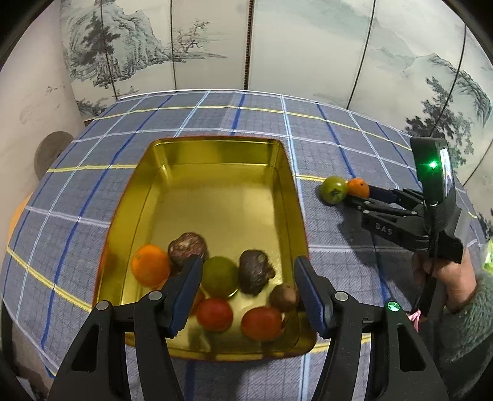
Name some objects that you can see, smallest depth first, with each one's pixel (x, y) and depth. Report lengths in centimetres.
orange fruit: [262, 324]; 12.7 cm
orange fruit: [214, 315]; 12.8 cm
orange fruit: [150, 265]; 14.2 cm
dark brown mushroom: [285, 297]; 14.3 cm
green fruit: [220, 279]; 14.4 cm
dark brown mushroom: [255, 270]; 14.4 cm
dark brown mushroom: [188, 244]; 16.3 cm
gold metal tray: [239, 194]; 23.5 cm

